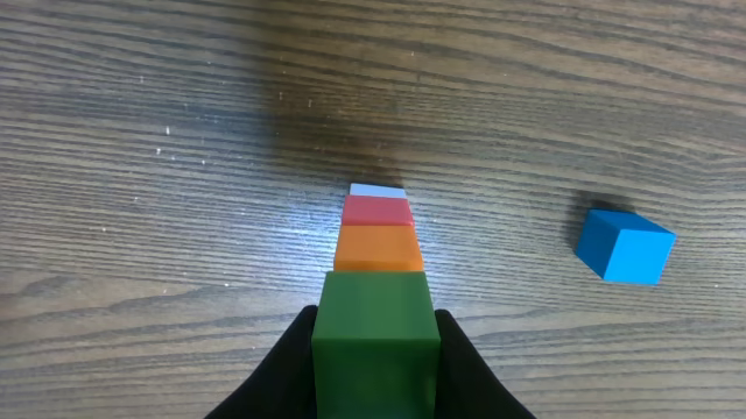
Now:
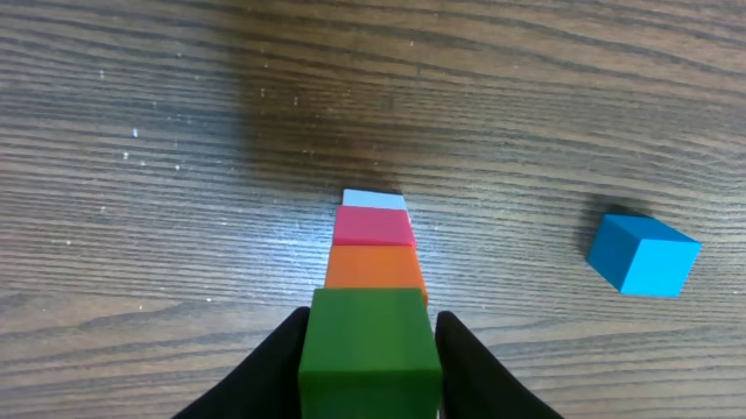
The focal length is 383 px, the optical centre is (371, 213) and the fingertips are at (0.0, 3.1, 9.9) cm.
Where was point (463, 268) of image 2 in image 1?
[459, 258]
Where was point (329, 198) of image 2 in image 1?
[337, 191]
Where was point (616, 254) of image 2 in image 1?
[600, 245]
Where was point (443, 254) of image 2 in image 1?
[441, 245]
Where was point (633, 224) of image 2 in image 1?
[616, 218]
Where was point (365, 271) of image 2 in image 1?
[368, 245]
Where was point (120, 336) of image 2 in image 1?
[145, 318]
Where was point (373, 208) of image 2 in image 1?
[378, 197]
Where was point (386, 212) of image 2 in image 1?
[389, 200]
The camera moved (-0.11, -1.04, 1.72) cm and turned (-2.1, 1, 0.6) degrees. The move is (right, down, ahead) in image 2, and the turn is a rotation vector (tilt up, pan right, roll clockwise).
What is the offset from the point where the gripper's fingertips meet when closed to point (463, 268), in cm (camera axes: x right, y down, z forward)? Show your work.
Match in image 1: (459, 258)
Lens distortion: small
Corrected for the turn = (459, 258) rotated by (2.1, -1, -0.6) degrees = (452, 243)
Parallax in y = 243 - 268 = -25 px
Pixels from centre = 243 - 213 = 30 px
Depth = (focal length * move down - pixels from centre * move ahead) / parallax = (383 * (-1.04) - 30 * 1.72) / (-25) = (-398.32 - 51.6) / (-25) = -449.92 / (-25) = 18.0 cm
Right of the camera = (x - centre x) * depth / focal length = (463 - 371) * 18.0 / 383 = 4.3 cm
Down from the camera = (y - centre y) * depth / focal length = (268 - 213) * 18.0 / 383 = 2.6 cm
Offset = (right, down, depth) - fingertips = (4.3, 2.6, 18.0) - (0.0, 3.1, 9.9) = (4.3, -0.5, 8.1) cm
Would closing now pinch that exact spot? no
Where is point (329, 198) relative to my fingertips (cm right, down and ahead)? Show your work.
Match in image 1: (337, 191)
Lens distortion: small
Corrected for the turn = (337, 191) rotated by (2.1, -1, -0.6) degrees = (330, 177)
Parallax in y = 177 - 198 = -21 px
Pixels from centre = 177 - 213 = -36 px
Depth = (focal length * move down - pixels from centre * move ahead) / parallax = (383 * (-1.04) - (-36) * 1.72) / (-21) = (-398.32 - (-61.92)) / (-21) = -336.4 / (-21) = 16.0 cm
Right of the camera = (x - centre x) * depth / focal length = (329 - 371) * 16.0 / 383 = -1.8 cm
Down from the camera = (y - centre y) * depth / focal length = (198 - 213) * 16.0 / 383 = -0.6 cm
Offset = (right, down, depth) - fingertips = (-1.8, -0.6, 16.0) - (0.0, 3.1, 9.9) = (-1.8, -3.7, 6.1) cm
Would closing now pinch that exact spot? no
